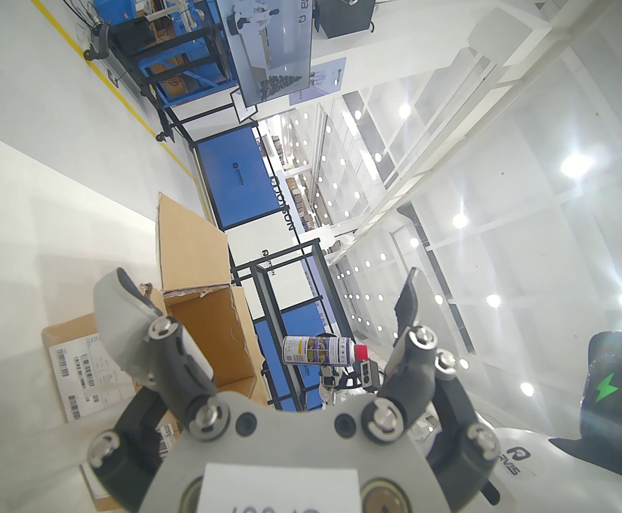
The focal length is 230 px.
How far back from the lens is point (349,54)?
3.1 m
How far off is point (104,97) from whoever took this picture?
1.7 m
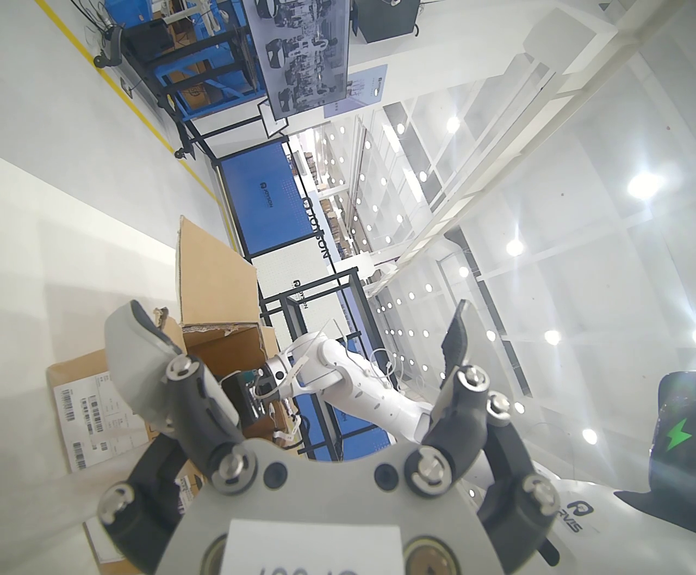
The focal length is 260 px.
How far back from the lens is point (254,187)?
3.6 m
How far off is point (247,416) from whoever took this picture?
0.3 m
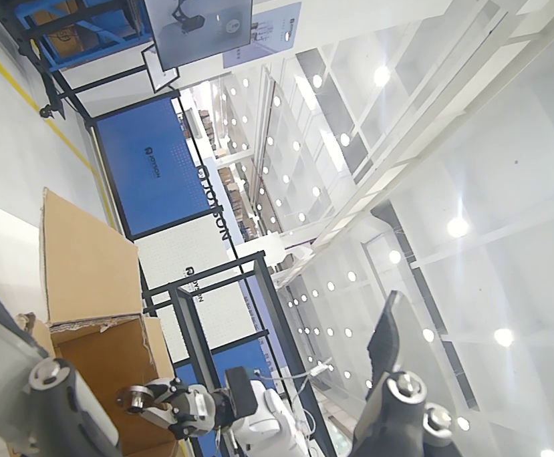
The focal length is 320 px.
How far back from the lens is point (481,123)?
4.8 m
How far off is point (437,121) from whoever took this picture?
4.7 m
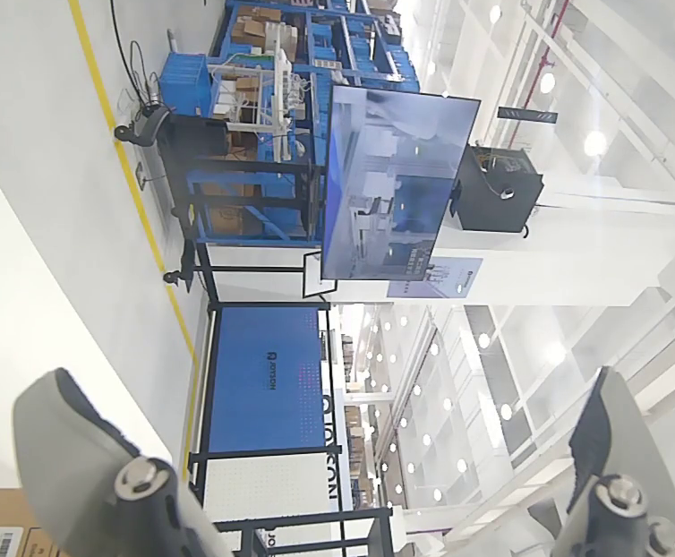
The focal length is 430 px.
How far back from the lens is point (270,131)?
3.0 m
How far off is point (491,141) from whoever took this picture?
4.9 m
